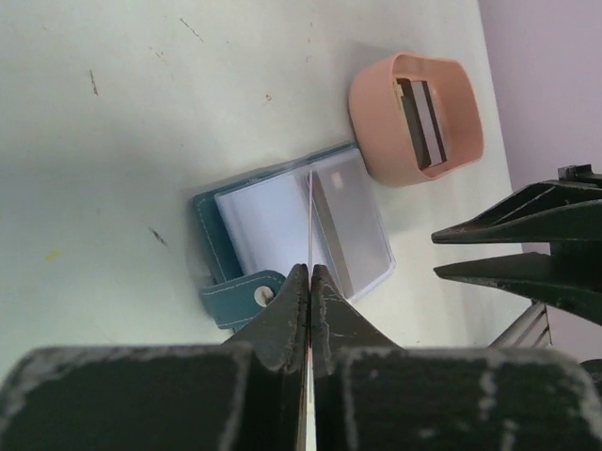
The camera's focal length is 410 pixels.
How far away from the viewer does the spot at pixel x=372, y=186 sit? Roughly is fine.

Approx. 13in.

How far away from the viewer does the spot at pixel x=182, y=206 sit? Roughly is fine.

Approx. 8in.

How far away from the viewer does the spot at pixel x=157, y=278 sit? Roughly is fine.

Approx. 7in.

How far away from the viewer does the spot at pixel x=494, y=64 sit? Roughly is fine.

Approx. 27in.

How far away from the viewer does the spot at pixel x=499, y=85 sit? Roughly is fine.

Approx. 27in.

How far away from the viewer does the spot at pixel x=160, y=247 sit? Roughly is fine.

Approx. 7in.

